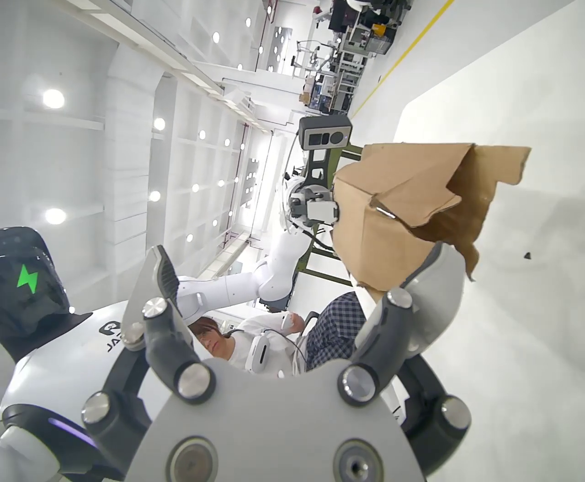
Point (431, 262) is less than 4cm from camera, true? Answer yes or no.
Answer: no
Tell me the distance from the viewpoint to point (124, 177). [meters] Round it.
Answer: Somewhere near 3.83m.
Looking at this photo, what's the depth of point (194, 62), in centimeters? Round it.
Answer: The camera is 408cm from point (194, 62).
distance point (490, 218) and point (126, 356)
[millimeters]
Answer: Roughly 366mm in a straight line.
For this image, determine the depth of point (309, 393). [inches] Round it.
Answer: Roughly 2in from the viewpoint.
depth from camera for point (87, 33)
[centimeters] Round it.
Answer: Close to 284cm.
